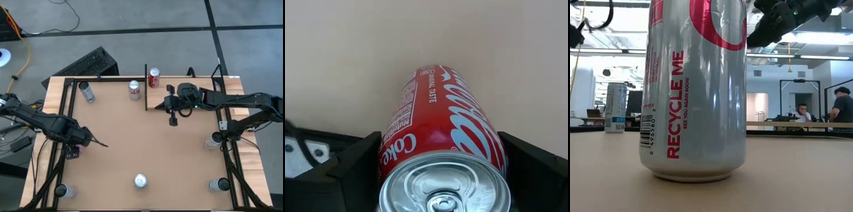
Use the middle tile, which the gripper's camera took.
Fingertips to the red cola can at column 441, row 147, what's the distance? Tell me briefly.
About 1.4 in.

